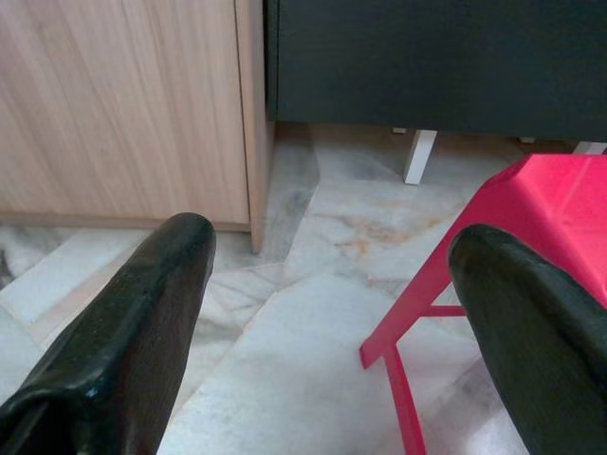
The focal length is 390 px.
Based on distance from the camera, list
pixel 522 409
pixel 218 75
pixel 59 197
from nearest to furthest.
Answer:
pixel 522 409 → pixel 218 75 → pixel 59 197

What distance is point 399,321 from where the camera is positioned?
1.708ft

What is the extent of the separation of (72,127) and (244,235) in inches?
14.64

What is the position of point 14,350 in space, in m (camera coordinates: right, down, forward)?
(-0.475, 0.201, 0.621)

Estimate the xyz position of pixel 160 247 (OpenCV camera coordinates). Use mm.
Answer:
(-30, 4, 79)

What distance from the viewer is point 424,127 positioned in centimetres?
75.5

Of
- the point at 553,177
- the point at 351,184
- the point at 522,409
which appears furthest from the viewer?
the point at 351,184

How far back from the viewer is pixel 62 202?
0.691 meters

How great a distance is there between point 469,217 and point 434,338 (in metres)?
0.381

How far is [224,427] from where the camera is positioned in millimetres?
565

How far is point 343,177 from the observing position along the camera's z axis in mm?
980

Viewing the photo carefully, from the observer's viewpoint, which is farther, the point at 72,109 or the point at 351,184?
the point at 351,184

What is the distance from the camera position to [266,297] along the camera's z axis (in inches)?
28.47

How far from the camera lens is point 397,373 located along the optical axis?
516 millimetres

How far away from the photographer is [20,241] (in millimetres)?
771

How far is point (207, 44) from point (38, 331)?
1.802ft

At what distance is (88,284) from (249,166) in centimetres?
38.6

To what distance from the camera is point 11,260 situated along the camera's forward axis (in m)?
0.738

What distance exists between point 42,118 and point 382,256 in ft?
2.120

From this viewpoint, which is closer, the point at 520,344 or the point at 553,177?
the point at 520,344

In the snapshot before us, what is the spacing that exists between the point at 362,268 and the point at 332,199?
21.0cm

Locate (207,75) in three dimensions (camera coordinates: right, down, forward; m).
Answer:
(-0.132, -0.204, 0.511)

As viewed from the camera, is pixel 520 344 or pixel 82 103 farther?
pixel 82 103
